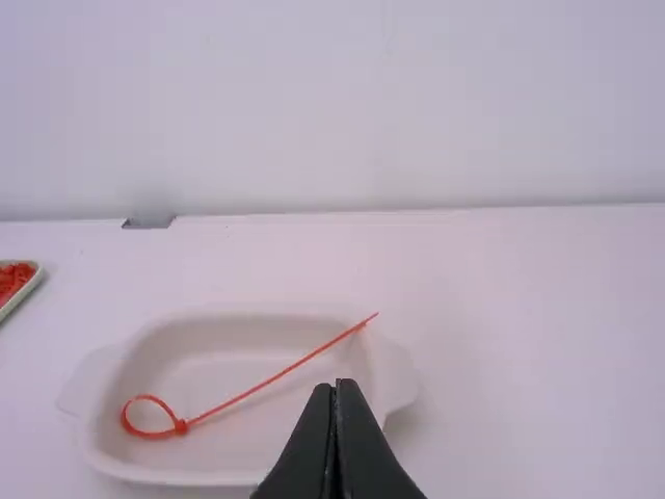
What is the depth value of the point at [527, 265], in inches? 18.0 in
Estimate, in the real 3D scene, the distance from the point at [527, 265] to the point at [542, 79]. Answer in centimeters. 24.4 cm
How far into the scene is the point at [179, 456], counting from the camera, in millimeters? 274 mm
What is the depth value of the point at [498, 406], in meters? 0.305 m
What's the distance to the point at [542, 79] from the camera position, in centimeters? 51.1 cm
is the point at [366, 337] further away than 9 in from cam Yes
